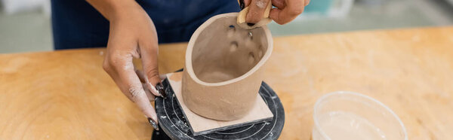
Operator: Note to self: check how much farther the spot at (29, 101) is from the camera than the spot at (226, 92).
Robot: 11.3 centimeters.
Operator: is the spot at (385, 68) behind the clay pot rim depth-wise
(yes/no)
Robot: Yes.
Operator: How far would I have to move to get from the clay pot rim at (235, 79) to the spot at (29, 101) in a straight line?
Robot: 33.4 centimeters.
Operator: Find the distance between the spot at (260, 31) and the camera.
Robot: 65.0 centimeters.
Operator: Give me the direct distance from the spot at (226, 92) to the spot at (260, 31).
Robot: 10.1 centimeters.
